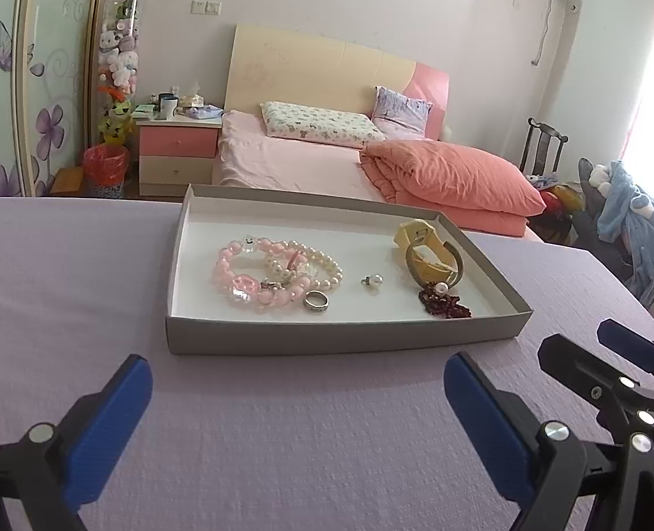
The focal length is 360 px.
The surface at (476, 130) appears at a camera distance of 2.56 m.
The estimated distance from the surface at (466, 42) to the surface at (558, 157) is 1.13 m.
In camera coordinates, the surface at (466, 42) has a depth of 2.10 m.
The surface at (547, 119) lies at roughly 2.50 m from the camera.
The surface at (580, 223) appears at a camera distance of 1.73 m.
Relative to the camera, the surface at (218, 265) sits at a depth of 0.29 m.
